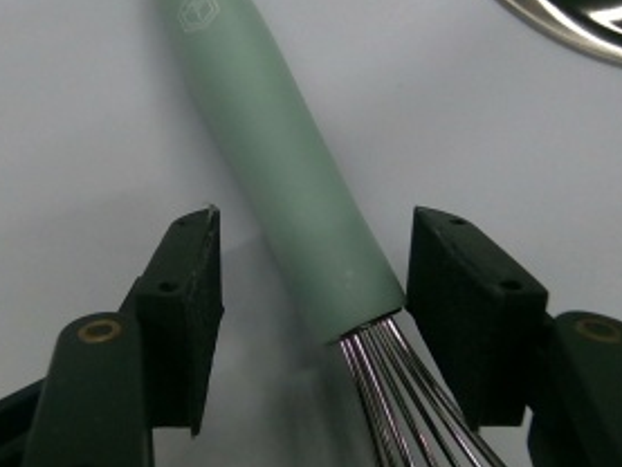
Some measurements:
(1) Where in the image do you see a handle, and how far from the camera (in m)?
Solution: column 284, row 165, 0.110 metres
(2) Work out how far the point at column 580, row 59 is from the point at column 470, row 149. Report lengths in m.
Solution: About 0.049 metres apart.
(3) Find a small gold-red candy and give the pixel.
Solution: I don't see the small gold-red candy anywhere in the frame.
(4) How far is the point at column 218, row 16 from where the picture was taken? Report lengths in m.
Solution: Close to 0.117 metres.
